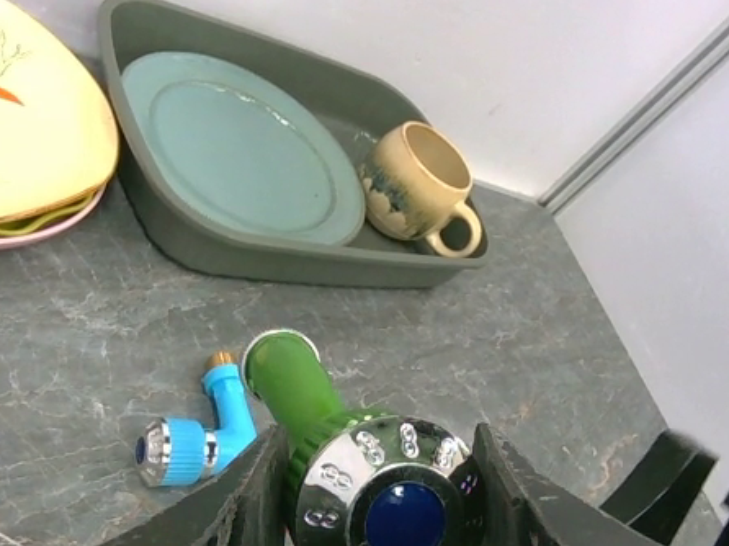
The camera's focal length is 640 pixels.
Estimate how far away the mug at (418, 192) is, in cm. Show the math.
Physical span: about 10.4 cm
Edge pixels: (366, 203), (471, 182)
Apparent span = sqrt((471 - 366)^2 + (203 - 182)^2) = 107 px
Distance = focal length * physical span / apparent span = 640 * 10.4 / 107 = 62.2 cm
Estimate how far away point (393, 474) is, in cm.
12.3
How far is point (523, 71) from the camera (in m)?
0.745
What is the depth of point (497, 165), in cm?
87.4
